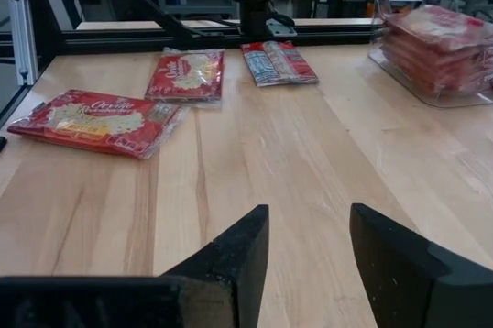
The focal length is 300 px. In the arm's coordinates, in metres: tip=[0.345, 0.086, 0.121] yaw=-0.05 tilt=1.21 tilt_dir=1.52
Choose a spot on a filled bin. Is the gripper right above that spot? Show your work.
Filled bin: at (448, 53)
Where the gripper would land: below the picture
Offset right in the picture ≈ 0.222 m
Offset up in the picture ≈ 0.346 m
Picture right, in the arm's axes = (cos(yaw), sin(yaw)) = (cos(-0.05), sin(-0.05)) = (0.999, -0.050)
Picture up, in the arm's axes = (-sin(yaw), cos(yaw)) = (0.050, 0.999)
Move = offset right × picture right + offset up × picture up = 0.222 × (0.999, -0.050) + 0.346 × (0.050, 0.999) = (0.239, 0.335) m
Target = tip + move = (0.345, 0.086) + (0.239, 0.335) = (0.584, 0.421) m
Length of the move = √(0.239² + 0.335²) = 0.412 m
Lined up (within 0.02 m)? 0.412 ≥ 0.02, so no
